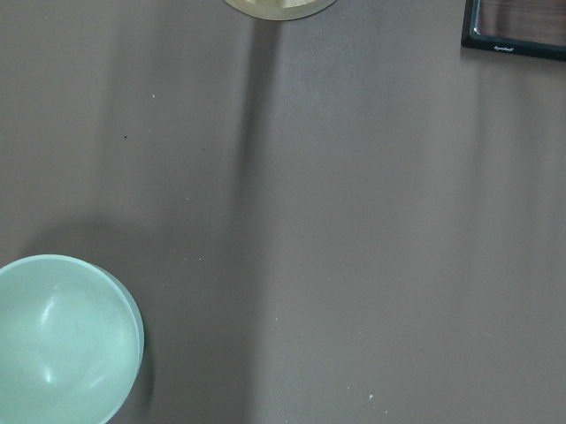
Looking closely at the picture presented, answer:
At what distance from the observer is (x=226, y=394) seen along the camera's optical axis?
345 mm

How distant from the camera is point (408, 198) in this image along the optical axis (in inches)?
13.89

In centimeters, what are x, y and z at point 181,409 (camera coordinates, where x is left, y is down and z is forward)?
(8.7, 16.9, 34.6)

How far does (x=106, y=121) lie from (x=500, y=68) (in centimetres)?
35.1

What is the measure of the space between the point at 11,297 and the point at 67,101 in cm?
17.4

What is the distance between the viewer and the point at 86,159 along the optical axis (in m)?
0.361

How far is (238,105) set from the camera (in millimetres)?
361

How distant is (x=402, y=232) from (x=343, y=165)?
0.253 ft

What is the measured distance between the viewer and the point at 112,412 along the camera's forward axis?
1.017 ft

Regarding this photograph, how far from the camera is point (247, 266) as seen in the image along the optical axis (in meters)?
0.352

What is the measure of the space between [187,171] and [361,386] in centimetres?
23.6

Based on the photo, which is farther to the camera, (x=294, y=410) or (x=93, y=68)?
(x=93, y=68)

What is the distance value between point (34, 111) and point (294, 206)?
248mm

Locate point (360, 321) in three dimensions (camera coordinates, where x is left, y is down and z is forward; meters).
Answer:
(-0.065, 0.094, 0.347)

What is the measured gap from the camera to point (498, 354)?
0.343m

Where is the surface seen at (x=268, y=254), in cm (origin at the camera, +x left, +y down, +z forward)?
(1.4, 3.8, 35.2)

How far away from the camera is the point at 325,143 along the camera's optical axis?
357mm

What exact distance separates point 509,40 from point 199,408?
40.9cm

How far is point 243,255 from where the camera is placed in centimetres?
35.2

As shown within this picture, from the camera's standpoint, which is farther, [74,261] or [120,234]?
[120,234]
